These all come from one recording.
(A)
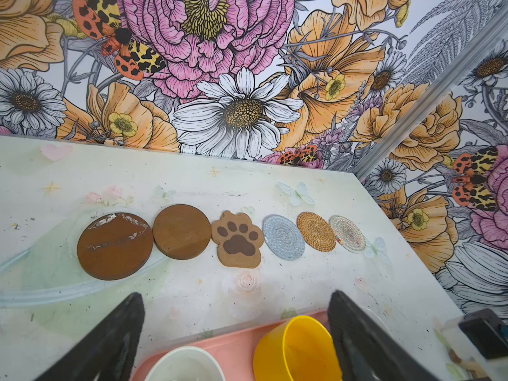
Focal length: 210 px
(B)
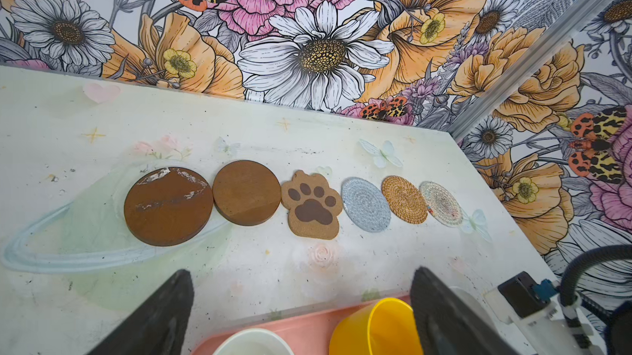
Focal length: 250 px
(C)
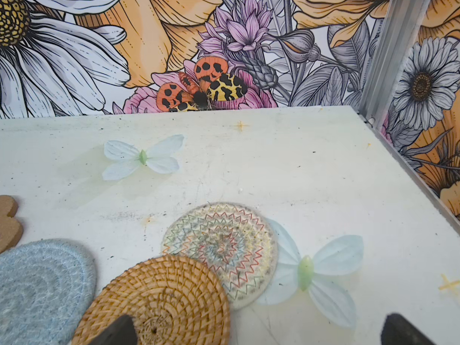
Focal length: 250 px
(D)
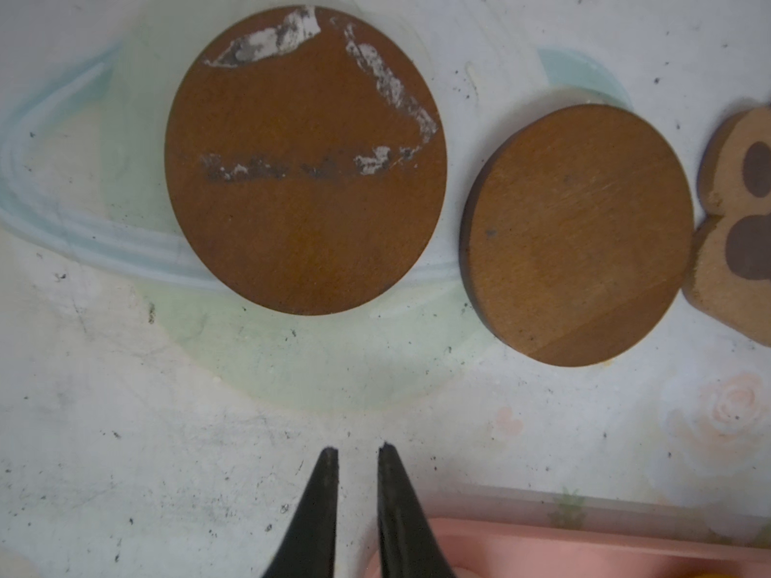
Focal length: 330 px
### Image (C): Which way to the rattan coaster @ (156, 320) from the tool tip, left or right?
left

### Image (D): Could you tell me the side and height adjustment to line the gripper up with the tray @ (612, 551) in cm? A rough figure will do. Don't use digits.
right: fourteen centimetres / down: eleven centimetres

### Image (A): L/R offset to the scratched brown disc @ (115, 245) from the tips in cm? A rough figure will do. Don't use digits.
left: nineteen centimetres

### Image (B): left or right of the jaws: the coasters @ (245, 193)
left

